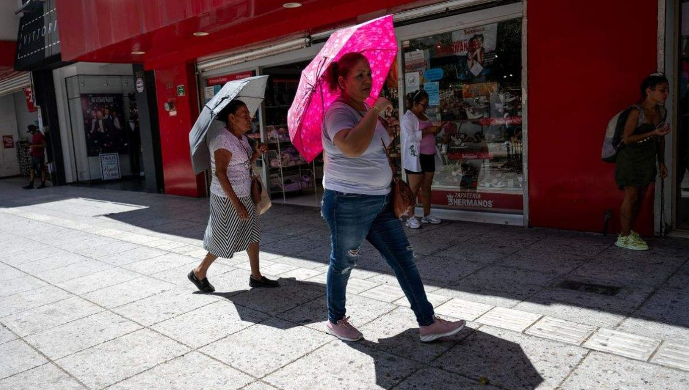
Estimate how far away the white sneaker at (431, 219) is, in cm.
726.6
